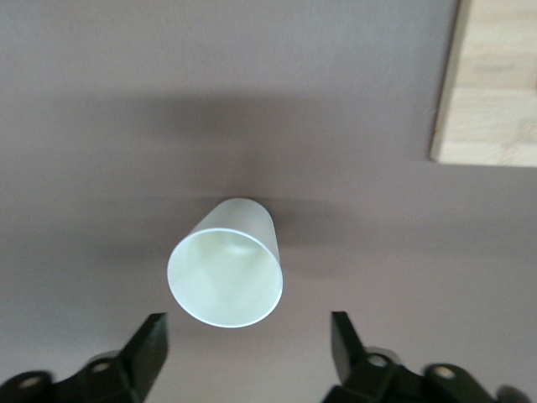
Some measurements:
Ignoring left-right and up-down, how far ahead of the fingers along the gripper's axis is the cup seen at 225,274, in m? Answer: 0.099 m
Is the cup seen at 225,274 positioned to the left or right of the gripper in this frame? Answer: Left
